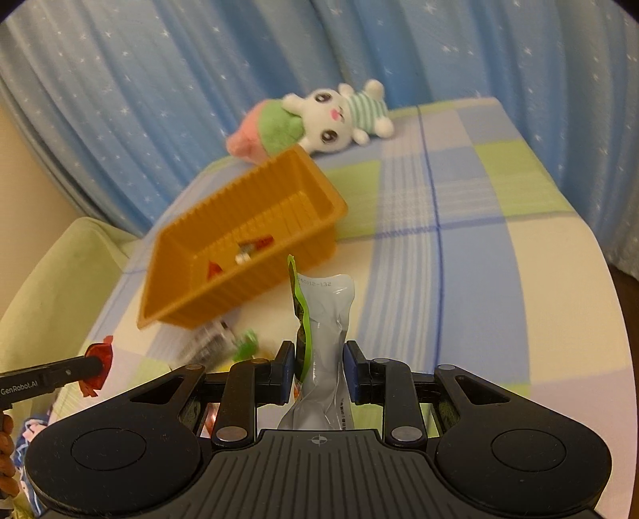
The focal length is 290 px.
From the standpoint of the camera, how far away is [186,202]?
675mm

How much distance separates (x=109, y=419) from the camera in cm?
5.2

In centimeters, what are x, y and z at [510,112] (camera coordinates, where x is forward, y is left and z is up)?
(56.4, -49.3, 42.1)

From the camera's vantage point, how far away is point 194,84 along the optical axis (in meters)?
0.667

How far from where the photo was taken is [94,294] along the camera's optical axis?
1.122 metres

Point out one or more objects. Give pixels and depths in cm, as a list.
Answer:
- tray (192, 304): 31.1 cm
- red packet (104, 354): 21.8 cm

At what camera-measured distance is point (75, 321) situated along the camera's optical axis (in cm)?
101.9

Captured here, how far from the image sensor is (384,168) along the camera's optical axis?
41.9cm

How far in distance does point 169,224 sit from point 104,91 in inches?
31.13

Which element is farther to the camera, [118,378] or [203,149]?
[203,149]

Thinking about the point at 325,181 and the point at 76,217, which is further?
the point at 76,217

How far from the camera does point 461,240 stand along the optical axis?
27.7 cm

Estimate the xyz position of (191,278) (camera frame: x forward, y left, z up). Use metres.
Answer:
(0.433, 0.197, -0.003)

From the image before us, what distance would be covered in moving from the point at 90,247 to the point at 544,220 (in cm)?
158.8

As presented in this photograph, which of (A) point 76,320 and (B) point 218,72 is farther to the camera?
(A) point 76,320

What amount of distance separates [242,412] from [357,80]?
0.724m

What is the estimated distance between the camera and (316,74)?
0.565m

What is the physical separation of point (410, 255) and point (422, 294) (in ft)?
0.165
